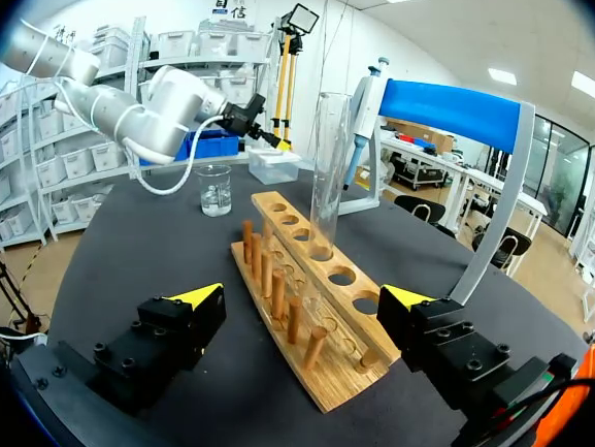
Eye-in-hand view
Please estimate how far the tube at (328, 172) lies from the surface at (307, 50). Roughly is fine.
Roughly 268 centimeters.
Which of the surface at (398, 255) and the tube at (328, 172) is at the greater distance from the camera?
The surface at (398, 255).
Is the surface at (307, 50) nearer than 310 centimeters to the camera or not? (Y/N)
Y.
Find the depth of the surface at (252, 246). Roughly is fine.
Roughly 22 centimeters.
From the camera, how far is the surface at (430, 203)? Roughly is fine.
Roughly 103 centimeters.
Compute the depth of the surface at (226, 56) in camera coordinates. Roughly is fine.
Roughly 124 centimeters.
